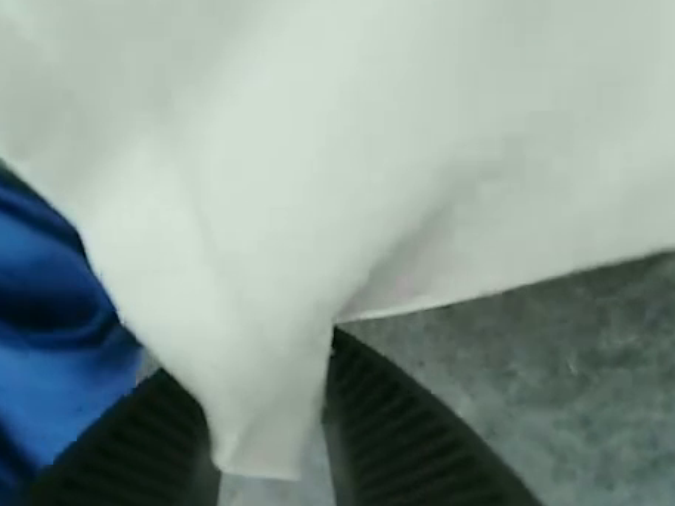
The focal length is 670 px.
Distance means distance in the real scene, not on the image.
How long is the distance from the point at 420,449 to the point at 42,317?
6.2 cm

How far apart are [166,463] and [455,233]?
0.059 m

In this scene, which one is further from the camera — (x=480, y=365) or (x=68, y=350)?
(x=480, y=365)

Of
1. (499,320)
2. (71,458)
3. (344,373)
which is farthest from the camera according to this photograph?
(499,320)

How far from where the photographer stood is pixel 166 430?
0.099m

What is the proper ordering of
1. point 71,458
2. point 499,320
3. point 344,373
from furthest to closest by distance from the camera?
point 499,320
point 344,373
point 71,458

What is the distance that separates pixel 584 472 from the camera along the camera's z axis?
178mm

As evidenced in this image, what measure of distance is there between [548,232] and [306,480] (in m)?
0.084

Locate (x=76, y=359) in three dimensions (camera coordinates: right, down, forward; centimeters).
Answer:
(-4.1, 1.7, 10.3)

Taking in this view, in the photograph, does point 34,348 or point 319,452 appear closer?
point 34,348

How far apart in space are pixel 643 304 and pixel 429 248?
0.174ft

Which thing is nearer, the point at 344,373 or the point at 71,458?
the point at 71,458

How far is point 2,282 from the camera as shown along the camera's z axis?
0.102 meters

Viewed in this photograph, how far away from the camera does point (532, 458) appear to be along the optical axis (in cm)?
16.9

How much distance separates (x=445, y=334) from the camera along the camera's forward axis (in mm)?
135

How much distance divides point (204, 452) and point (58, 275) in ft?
0.116

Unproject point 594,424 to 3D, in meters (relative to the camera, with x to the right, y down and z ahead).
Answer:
(0.061, 0.041, 0.164)

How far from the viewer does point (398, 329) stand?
132 millimetres

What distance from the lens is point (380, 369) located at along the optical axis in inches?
4.47

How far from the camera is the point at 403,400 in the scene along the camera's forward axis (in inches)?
4.16

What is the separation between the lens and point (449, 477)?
0.296 feet

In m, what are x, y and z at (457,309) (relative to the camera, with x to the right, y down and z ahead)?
(0.023, 0.011, 0.131)
